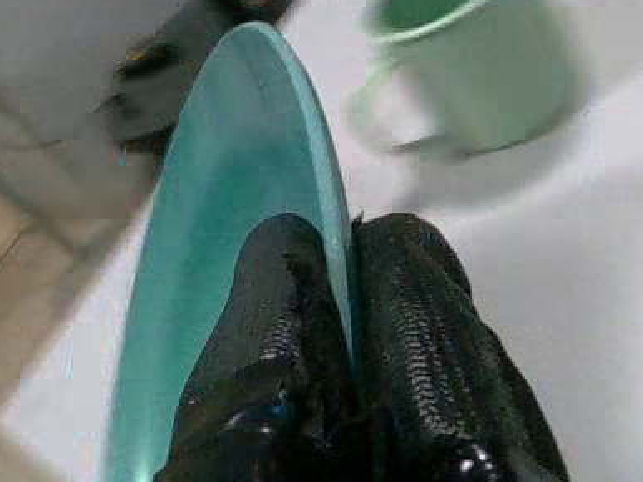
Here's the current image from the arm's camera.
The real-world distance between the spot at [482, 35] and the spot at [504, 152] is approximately 6.3cm.
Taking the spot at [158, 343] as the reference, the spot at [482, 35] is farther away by 6.0cm.
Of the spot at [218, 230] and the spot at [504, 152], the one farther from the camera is the spot at [504, 152].
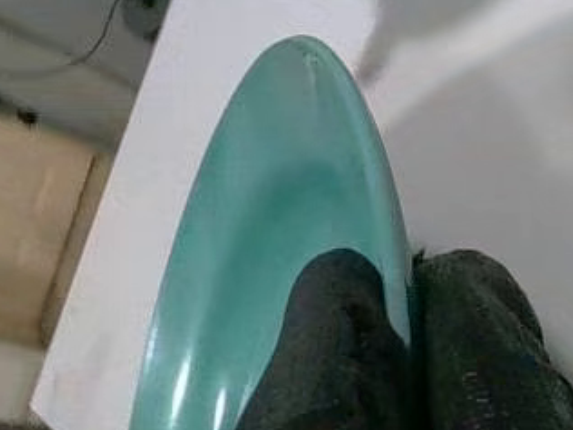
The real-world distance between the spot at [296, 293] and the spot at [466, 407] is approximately 2.9cm.
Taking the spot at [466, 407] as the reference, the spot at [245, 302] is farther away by 16.1cm.
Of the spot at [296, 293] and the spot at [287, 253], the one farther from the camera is the spot at [287, 253].
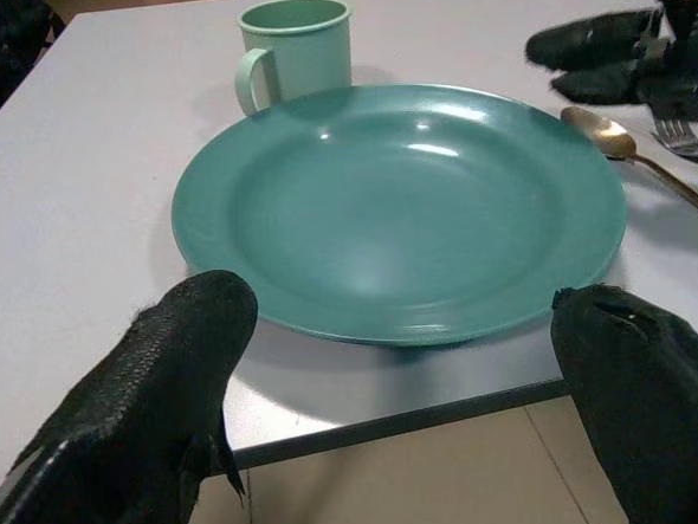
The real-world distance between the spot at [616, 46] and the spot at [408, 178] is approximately 13.1cm.
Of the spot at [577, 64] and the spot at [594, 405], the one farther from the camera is the spot at [577, 64].
